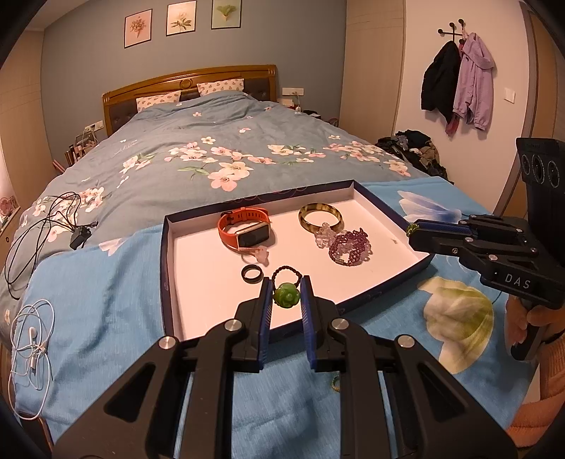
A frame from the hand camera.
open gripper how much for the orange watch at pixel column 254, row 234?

6.2 cm.

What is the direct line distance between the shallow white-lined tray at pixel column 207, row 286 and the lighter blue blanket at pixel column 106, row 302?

12.4 cm.

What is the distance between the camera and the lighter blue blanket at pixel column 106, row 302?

16.9 cm.

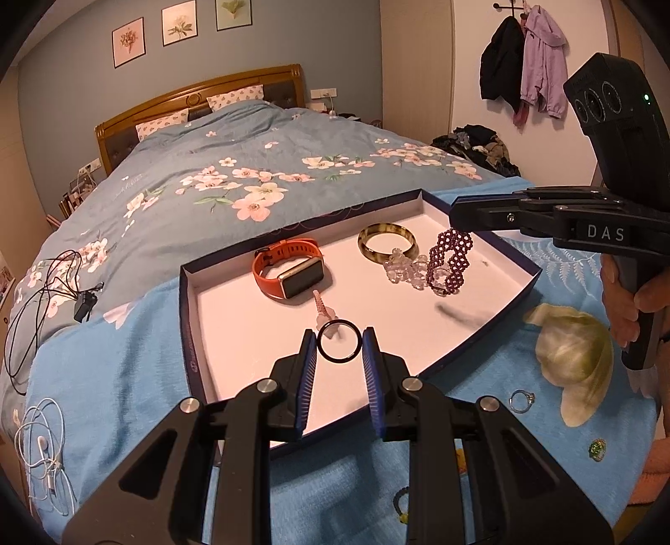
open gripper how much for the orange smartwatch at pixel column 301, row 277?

6.2 cm.

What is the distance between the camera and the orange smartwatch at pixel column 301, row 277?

21.5 cm.

